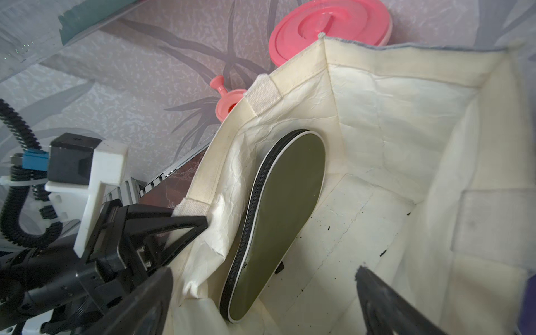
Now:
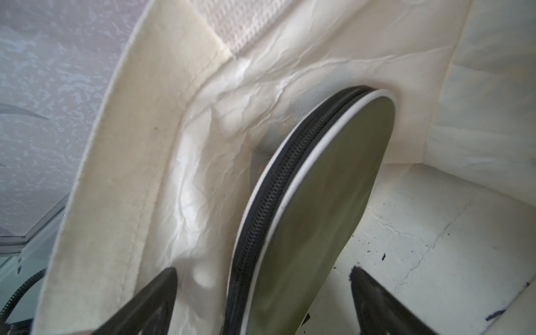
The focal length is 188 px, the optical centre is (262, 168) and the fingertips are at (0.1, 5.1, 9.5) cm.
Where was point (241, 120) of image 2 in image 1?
[254, 138]
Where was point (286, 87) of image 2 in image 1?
[273, 127]
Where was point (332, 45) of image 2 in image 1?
[290, 114]
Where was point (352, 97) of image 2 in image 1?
[297, 132]
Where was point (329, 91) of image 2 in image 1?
[290, 130]
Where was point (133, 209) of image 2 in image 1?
[217, 163]
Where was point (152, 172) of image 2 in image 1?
[224, 151]
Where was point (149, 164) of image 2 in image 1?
[224, 148]
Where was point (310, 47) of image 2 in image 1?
[282, 114]
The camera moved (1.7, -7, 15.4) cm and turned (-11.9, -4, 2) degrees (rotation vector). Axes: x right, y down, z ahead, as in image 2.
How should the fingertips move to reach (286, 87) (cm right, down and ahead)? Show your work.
In image 1: (273, 127)
Lens distortion: small
Corrected for the turn = (273, 127) rotated by (11.9, 4, -2) degrees = (285, 82)
Parallax in y = 82 - 87 = -5 px, too small to triangulate
Estimated depth ~ 10.1 cm
Right of the camera ~ 1.3 cm
Down from the camera ~ -4.0 cm
From the fingertips = (right, down, depth) - fingertips = (1.3, -4.0, 10.1) - (0.1, 5.1, 9.5) = (1.2, -9.1, 0.6) cm
Would closing now pinch that exact spot? no
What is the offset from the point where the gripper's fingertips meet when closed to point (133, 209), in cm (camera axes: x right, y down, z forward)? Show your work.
In image 1: (217, 163)
Lens distortion: small
Corrected for the turn = (217, 163) rotated by (11.9, 4, -2) degrees = (229, 125)
Parallax in x = 229 - 133 = 96 px
Pixels from centre = 229 - 262 = -33 px
Depth = (focal length * move right - pixels from centre * move ahead) / parallax = (188 * 1.7 - (-33) * 15.4) / 96 = (319.6 - (-508.2)) / 96 = 827.8 / 96 = 8.6 cm
Right of the camera = (x - centre x) * depth / focal length = (133 - 262) * 8.6 / 188 = -5.9 cm
Down from the camera = (y - centre y) * depth / focal length = (209 - 168) * 8.6 / 188 = 1.9 cm
From the fingertips = (right, down, depth) - fingertips = (-5.9, 1.9, 8.6) - (0.1, 5.1, 9.5) = (-6.0, -3.2, -0.9) cm
Would closing now pinch that exact spot? no
